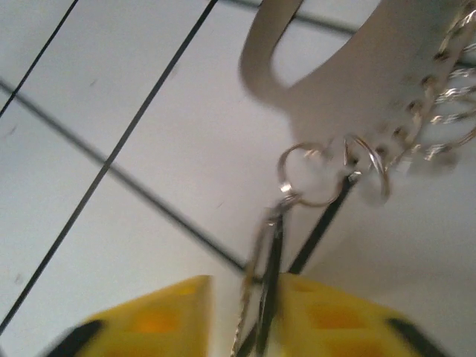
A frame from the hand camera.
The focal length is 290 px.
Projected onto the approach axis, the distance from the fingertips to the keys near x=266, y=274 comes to 0.4 in.
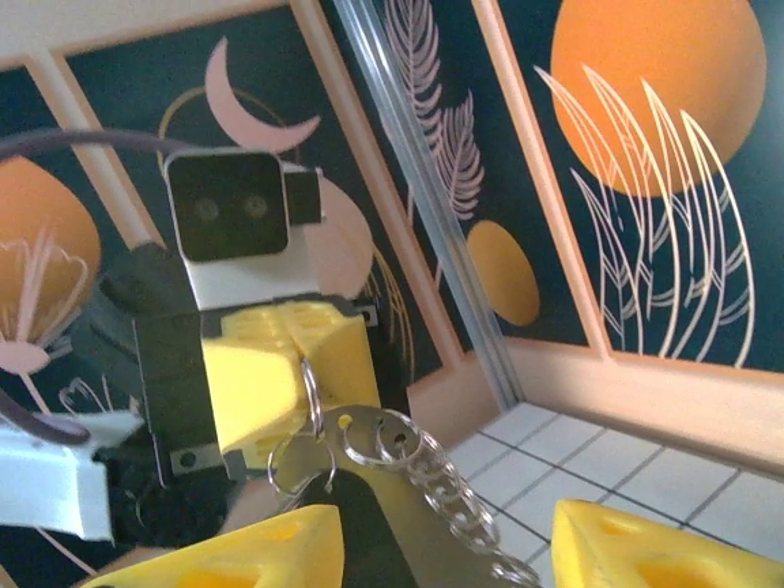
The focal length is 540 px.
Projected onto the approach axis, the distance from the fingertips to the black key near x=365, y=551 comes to 1.4 in.
